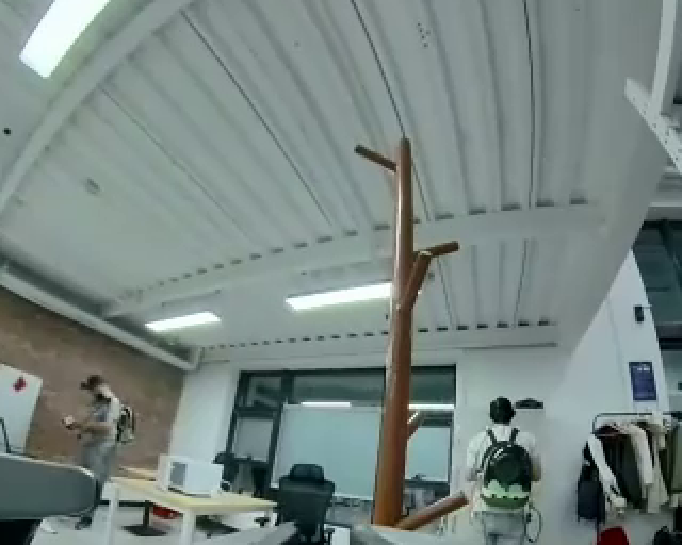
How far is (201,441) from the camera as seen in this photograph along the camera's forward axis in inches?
166.80

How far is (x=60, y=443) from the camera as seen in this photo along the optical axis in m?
2.893

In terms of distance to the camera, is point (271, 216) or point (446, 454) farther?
point (446, 454)

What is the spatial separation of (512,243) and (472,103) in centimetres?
123.6

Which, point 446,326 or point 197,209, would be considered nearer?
point 197,209

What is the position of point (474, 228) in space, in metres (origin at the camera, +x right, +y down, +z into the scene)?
(0.935, -0.336, 2.276)

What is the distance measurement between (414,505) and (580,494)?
6.141 feet

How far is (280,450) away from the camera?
13.859 feet

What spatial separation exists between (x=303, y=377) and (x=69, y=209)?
3781 millimetres

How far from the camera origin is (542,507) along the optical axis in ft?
7.156

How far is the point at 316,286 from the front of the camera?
3384 mm

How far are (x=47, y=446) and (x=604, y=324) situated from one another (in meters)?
7.032

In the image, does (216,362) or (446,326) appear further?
(216,362)

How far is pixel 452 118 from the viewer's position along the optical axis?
1.818 meters

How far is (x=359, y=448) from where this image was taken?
380.5cm

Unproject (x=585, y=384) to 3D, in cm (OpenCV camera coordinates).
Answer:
(269.6, 104.5, 292.5)

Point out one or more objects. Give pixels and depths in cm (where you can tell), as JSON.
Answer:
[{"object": "person", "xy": [501, 467]}, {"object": "rack", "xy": [399, 352], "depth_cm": 41.1}]

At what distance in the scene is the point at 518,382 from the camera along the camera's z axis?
3232 mm
